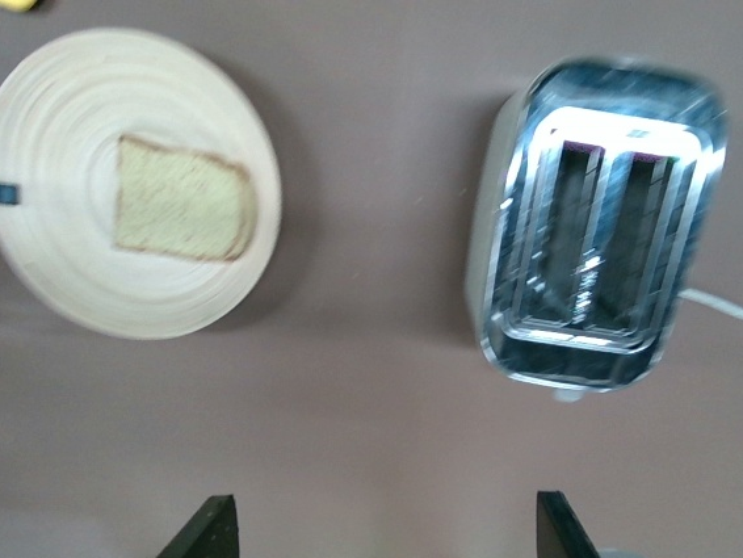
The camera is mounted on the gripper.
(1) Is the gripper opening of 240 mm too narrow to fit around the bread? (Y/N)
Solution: N
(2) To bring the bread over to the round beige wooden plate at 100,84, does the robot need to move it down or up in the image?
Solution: up
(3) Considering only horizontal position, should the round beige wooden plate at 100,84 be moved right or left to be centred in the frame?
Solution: right
